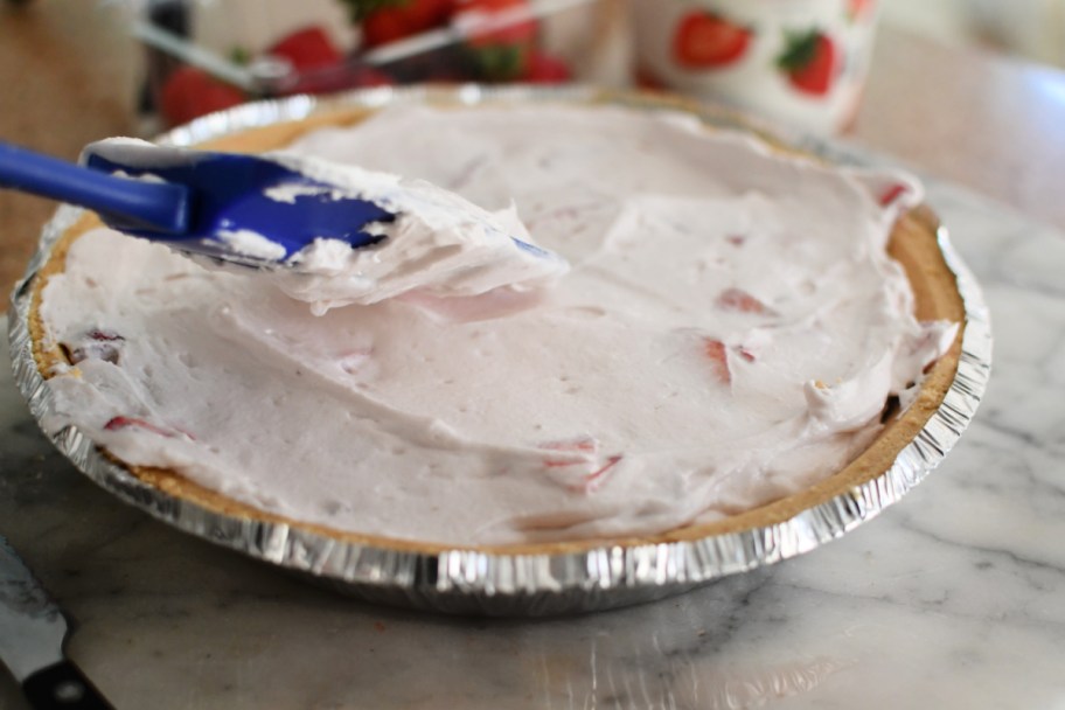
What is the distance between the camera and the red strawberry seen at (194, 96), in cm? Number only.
63.9
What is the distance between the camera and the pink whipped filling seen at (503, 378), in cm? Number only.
44.4
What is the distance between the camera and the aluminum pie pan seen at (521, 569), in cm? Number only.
39.2
